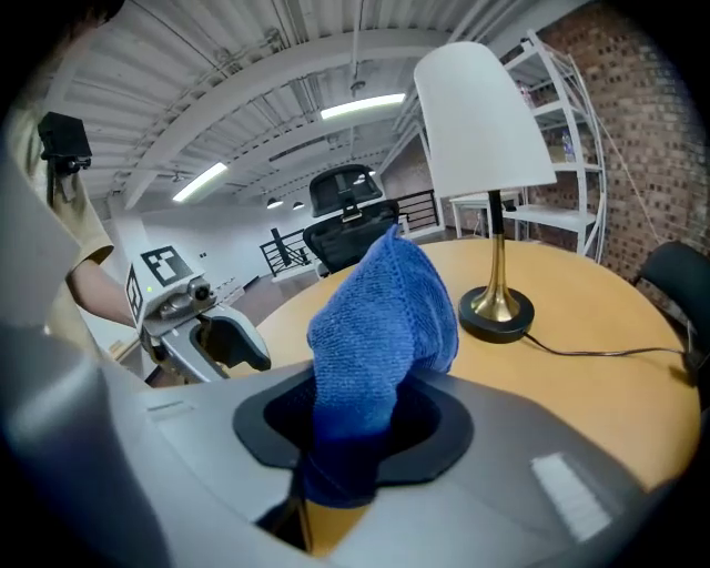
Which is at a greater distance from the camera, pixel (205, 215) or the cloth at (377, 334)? pixel (205, 215)
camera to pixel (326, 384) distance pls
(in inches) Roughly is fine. 3 in
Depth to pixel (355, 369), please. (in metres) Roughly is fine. 0.06 m
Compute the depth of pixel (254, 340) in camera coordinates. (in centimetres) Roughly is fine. 18 cm
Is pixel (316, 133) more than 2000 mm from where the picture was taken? yep
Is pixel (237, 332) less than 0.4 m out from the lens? yep
